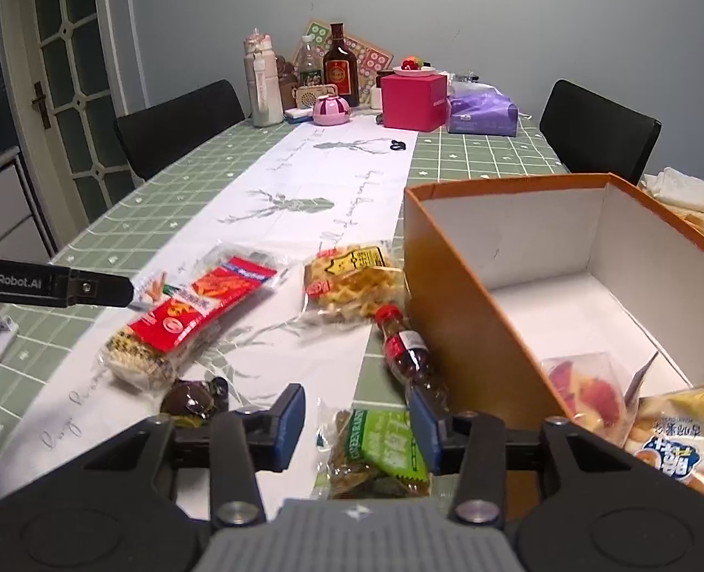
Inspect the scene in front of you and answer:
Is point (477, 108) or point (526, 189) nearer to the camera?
point (526, 189)

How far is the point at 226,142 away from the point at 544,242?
779 mm

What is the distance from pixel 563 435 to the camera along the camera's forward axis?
77 mm

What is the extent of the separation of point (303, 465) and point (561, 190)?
12.07 inches

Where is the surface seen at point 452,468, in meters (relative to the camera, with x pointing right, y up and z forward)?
(0.024, -0.044, 0.089)

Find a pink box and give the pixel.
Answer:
(414, 101)

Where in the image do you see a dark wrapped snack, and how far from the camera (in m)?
[192,397], 0.260 m

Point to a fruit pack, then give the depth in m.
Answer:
(589, 387), 0.202 m

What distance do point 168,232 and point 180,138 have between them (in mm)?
505

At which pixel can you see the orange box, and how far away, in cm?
(452,278), 22.8 cm

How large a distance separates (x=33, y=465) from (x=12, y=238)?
76.99 inches

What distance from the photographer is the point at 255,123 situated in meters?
0.984

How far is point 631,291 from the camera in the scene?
1.055 feet

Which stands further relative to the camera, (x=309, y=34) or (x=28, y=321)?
(x=309, y=34)

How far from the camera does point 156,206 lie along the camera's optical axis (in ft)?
2.060

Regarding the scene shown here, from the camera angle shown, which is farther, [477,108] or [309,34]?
[309,34]

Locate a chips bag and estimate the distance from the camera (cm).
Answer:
(693,436), 17.0 cm

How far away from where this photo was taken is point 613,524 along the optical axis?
0.149 feet

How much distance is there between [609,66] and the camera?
34.30 inches

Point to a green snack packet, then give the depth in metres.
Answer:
[376, 447], 0.216 metres

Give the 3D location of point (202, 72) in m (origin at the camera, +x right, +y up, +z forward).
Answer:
(-0.494, 0.707, 1.160)

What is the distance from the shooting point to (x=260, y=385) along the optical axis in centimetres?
30.3

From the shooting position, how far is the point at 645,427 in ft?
0.646
